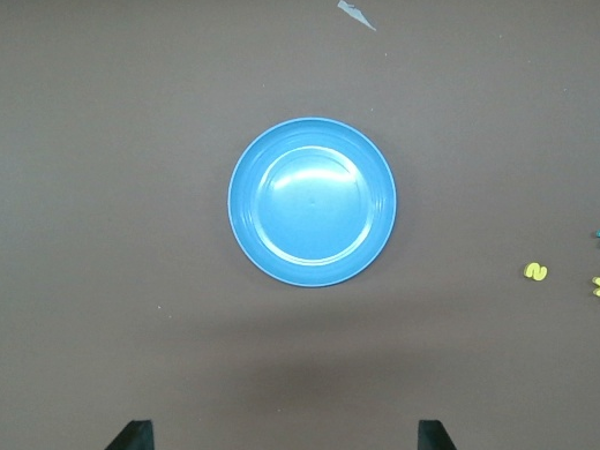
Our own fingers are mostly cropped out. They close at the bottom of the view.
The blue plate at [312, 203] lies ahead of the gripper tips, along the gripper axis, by 387 millimeters.
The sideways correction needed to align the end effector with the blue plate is 6 millimeters to the right.
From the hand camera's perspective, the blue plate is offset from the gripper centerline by 98 millimeters up.
